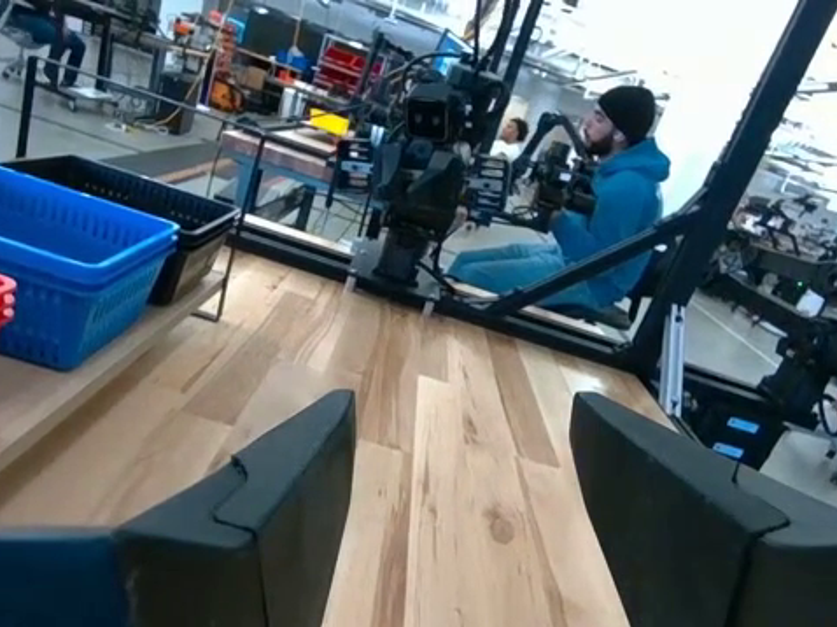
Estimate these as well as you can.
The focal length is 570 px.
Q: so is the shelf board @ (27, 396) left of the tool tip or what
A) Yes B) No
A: A
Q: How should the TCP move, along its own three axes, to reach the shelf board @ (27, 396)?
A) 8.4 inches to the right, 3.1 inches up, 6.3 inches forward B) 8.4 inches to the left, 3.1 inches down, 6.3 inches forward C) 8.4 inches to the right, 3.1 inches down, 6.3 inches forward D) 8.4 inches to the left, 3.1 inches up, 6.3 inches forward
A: B
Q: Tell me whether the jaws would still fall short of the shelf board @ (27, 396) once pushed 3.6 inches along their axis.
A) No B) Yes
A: B
